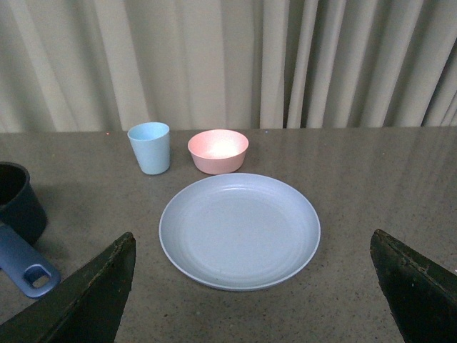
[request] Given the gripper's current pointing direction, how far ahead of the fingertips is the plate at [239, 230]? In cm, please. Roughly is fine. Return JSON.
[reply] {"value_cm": 25}
